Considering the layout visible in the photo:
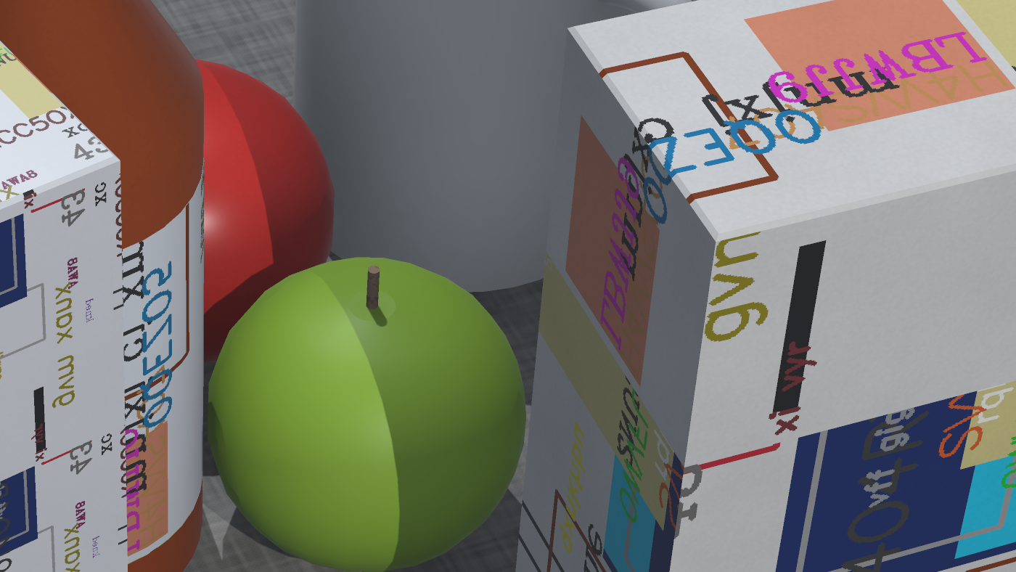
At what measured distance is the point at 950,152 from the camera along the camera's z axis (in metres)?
0.53

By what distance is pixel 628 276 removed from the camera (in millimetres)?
544

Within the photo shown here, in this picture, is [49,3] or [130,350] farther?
[130,350]

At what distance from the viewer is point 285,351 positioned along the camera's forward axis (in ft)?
2.28

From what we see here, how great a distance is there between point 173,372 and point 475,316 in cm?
6.9

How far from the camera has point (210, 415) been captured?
711mm

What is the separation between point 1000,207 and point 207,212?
0.25 metres

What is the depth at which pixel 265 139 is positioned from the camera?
74.3cm

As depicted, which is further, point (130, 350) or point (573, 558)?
point (130, 350)

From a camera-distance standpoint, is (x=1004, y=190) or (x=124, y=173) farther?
(x=124, y=173)

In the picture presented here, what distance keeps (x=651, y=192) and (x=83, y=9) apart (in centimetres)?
14.8

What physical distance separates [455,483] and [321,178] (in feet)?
0.31

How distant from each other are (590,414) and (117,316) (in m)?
0.09

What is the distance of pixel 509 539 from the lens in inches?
29.15

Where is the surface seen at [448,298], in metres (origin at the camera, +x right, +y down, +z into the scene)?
(-0.013, 0.003, 0.709)

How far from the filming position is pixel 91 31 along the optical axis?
62.8 cm

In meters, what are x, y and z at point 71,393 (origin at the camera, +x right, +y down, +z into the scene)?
(-0.078, 0.019, 0.594)

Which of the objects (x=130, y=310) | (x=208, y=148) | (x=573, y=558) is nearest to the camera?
(x=573, y=558)

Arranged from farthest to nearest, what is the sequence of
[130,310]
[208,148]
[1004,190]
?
1. [208,148]
2. [130,310]
3. [1004,190]

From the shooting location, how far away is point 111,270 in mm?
582

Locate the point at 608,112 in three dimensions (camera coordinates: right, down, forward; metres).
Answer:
(0.016, -0.028, 0.537)

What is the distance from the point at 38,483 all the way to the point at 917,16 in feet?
0.59

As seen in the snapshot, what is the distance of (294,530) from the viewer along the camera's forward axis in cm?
70.1
